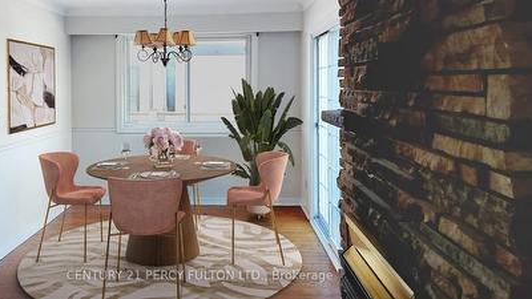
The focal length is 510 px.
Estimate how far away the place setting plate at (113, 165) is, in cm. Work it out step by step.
Edges: (95, 165), (128, 165)
Actual span ≈ 27.4 cm
Span in pixels = 128 - 95 = 33 px
Depth = focal length × actual span / span in pixels = 510 × 27.4 / 33 = 423.5 cm
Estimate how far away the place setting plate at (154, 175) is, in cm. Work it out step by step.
Edges: (129, 176), (180, 174)
Actual span ≈ 37.8 cm
Span in pixels = √((180 - 129)² + (176 - 174)²) = 51 px
Depth = focal length × actual span / span in pixels = 510 × 37.8 / 51 = 378.0 cm
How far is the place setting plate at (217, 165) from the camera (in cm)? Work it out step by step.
Edges: (200, 165), (231, 165)
Actual span ≈ 25.3 cm
Span in pixels = 231 - 200 = 31 px
Depth = focal length × actual span / span in pixels = 510 × 25.3 / 31 = 416.2 cm
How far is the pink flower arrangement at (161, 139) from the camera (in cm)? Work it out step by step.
Edges: (143, 137), (183, 140)
Actual span ≈ 32.5 cm
Span in pixels = √((183 - 143)² + (140 - 137)²) = 40 px
Depth = focal length × actual span / span in pixels = 510 × 32.5 / 40 = 414.4 cm
